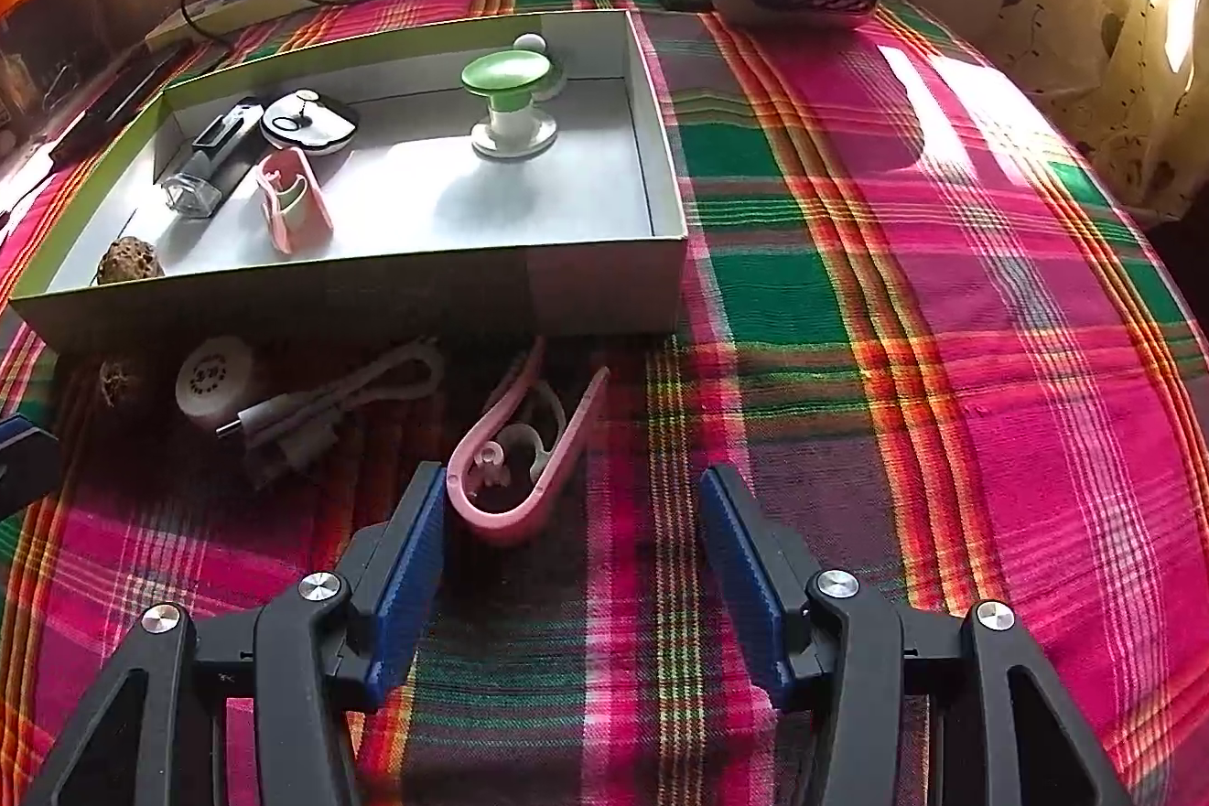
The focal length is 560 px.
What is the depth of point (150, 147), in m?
0.214
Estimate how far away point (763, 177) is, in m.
0.195
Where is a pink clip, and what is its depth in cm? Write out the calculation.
Position in the image: (476, 466)
Endpoints: (480, 420), (572, 467)
Size in pixels = √((572 - 480)² + (467 - 420)²) = 103 px
True size ≈ 2.3 cm
Distance = focal length × true size / size in pixels = 560 × 2.3 / 103 = 12.5 cm
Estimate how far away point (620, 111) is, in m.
0.221
